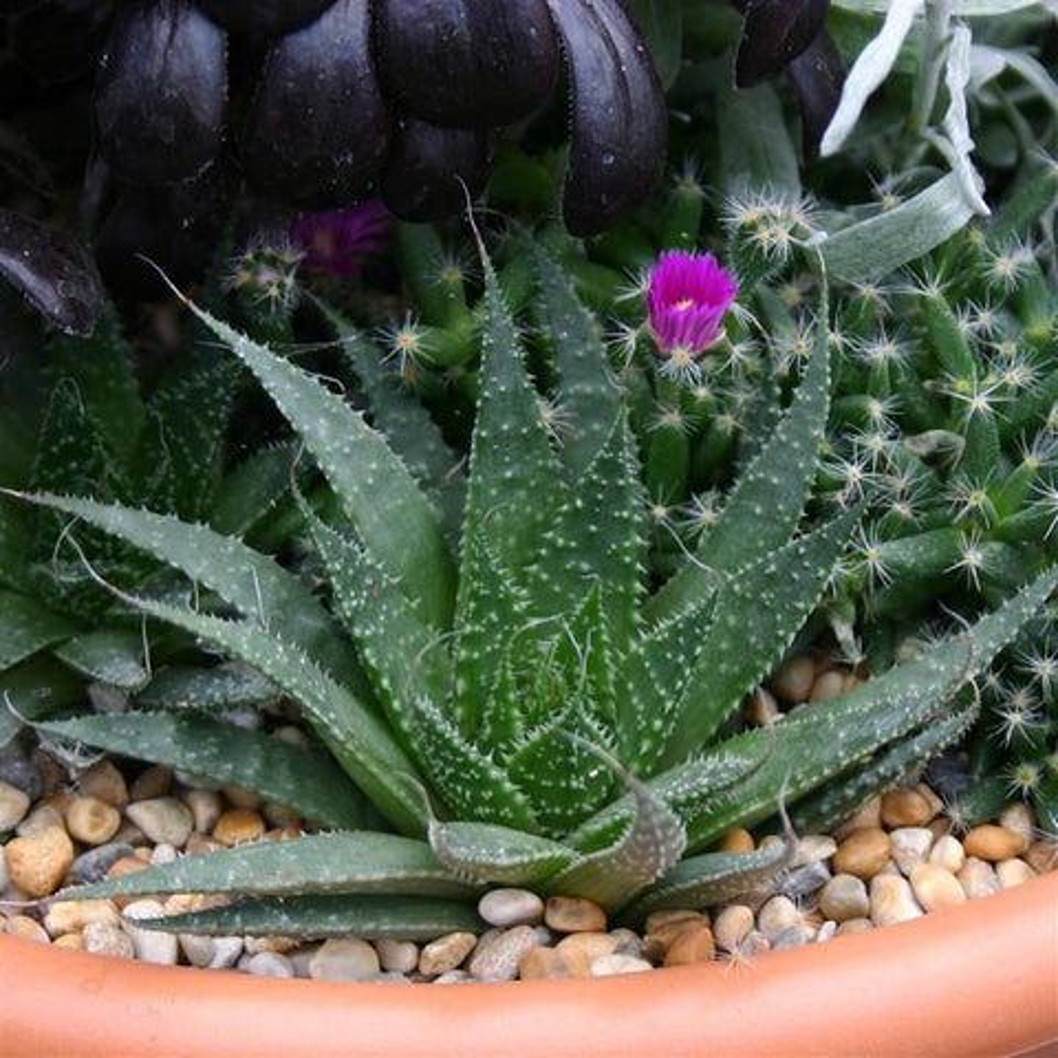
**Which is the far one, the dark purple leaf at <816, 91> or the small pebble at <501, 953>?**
dark purple leaf

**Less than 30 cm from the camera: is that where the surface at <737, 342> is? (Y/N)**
N.

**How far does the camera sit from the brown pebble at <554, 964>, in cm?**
45.5

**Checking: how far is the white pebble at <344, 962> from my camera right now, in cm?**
46.5

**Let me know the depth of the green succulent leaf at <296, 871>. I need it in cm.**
43.8

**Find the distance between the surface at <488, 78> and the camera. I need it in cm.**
48.3

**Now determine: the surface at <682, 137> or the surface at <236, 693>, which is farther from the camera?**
surface at <682, 137>

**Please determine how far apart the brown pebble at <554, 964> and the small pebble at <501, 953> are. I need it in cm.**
1.1

